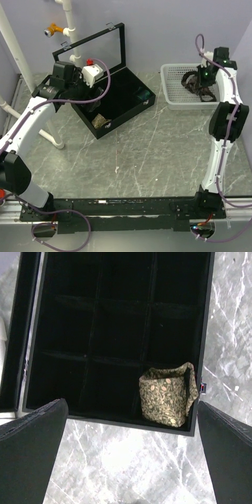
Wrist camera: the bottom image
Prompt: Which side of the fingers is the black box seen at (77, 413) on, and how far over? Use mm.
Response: About 83 millimeters to the left.

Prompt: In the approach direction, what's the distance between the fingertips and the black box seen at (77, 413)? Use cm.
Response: Close to 8.1 centimeters.

